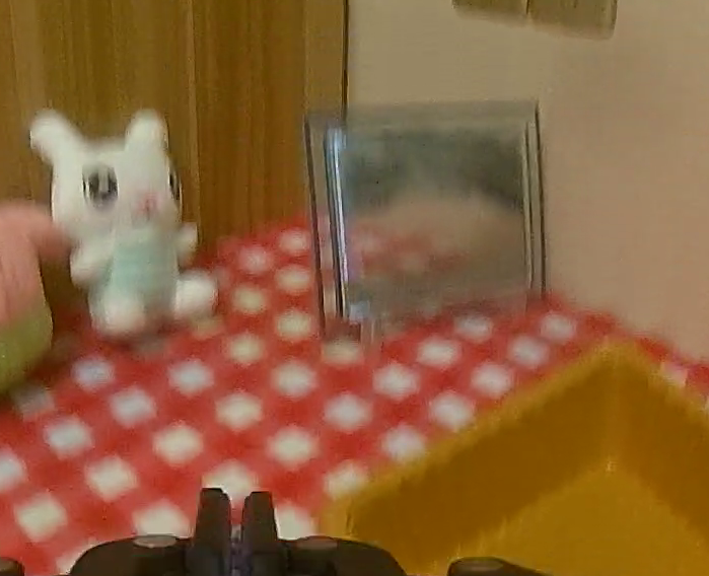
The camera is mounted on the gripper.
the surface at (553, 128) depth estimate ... 664 mm
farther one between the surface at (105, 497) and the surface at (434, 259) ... The surface at (434, 259)
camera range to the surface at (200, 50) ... 669 mm
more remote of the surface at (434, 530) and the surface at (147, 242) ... The surface at (147, 242)
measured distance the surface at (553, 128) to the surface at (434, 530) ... 407 mm
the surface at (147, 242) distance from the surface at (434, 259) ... 235 mm
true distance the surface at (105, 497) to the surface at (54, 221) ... 227 mm
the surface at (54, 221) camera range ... 552 mm
